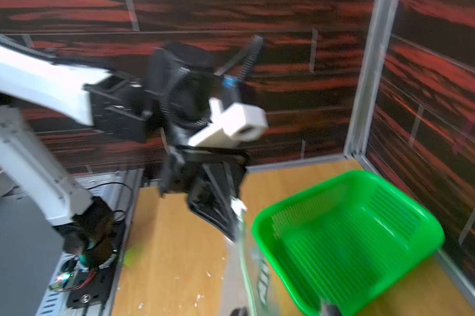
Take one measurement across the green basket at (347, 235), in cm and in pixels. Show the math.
Actual size ≈ 26.6 cm
Opposite edges: (309, 188), (387, 289)
Size in the image = √((387 − 309)² + (289 − 188)²) = 128 px
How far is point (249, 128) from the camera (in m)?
0.264
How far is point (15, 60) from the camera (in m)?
0.320
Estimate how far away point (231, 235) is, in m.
0.278
